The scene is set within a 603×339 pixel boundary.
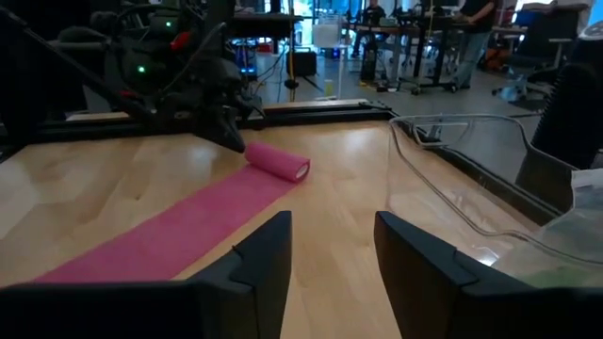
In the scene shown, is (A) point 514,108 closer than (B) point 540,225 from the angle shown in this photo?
No

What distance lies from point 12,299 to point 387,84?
4.832 m

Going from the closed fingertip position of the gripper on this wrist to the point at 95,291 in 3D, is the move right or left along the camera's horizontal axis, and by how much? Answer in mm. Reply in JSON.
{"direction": "left", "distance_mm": 35}

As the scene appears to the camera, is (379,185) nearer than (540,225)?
No

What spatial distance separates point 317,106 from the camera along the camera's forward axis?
73.5cm

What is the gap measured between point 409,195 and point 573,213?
0.864 ft

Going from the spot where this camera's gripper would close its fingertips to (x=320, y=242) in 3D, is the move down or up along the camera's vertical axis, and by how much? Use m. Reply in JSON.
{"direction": "down", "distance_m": 0.059}

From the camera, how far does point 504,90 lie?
411.7cm

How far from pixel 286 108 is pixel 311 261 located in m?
0.477

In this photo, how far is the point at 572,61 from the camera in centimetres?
71.5

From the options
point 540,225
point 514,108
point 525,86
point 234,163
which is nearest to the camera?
point 540,225

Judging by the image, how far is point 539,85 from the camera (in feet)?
13.040

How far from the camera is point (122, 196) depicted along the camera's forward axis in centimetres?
40.9

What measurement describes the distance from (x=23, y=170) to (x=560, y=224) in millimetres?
651

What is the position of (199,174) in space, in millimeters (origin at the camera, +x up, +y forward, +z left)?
(-6, 463, 159)

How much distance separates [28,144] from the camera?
564 millimetres

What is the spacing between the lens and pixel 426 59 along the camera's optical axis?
14.848ft

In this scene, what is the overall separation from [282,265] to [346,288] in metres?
0.214

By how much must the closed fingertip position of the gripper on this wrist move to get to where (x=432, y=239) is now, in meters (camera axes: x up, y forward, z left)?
(0.000, -0.029, -0.023)

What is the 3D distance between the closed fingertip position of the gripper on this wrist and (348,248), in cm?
22.5

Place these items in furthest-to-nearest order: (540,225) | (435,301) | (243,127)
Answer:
(243,127) > (540,225) > (435,301)

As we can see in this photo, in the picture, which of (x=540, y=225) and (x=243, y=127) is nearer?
(x=540, y=225)

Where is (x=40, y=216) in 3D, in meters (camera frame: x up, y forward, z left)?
(-0.055, 0.367, 0.320)

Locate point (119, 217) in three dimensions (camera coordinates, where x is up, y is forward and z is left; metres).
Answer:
(-0.056, 0.368, 0.225)

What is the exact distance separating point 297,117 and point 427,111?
3.199 m

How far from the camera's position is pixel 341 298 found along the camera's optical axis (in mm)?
266

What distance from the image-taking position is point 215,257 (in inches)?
12.10
